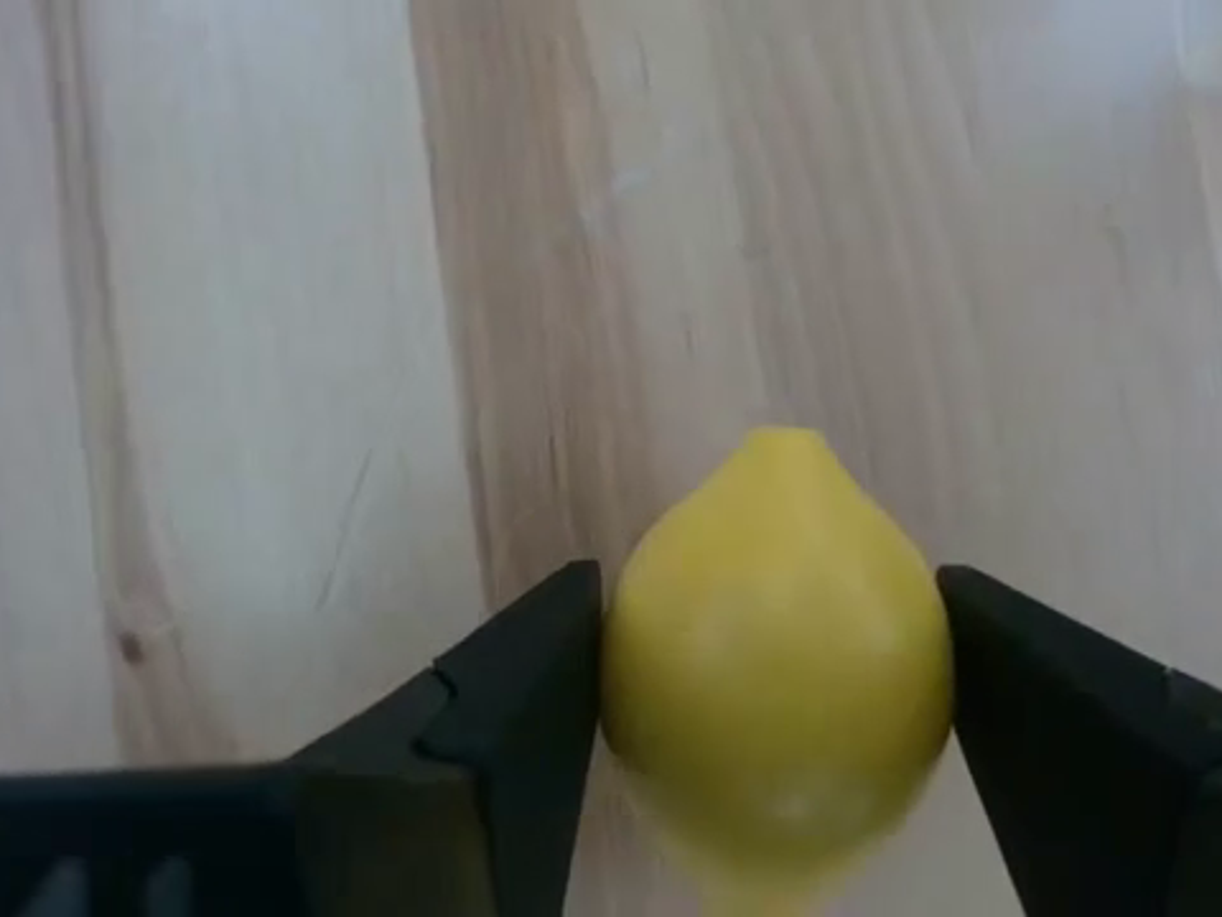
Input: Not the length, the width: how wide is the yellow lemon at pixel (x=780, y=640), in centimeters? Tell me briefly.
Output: The width of the yellow lemon at pixel (x=780, y=640) is 4.1 centimeters.
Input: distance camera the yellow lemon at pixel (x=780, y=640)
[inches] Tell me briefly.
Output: The camera sees the yellow lemon at pixel (x=780, y=640) at a depth of 3.4 inches.
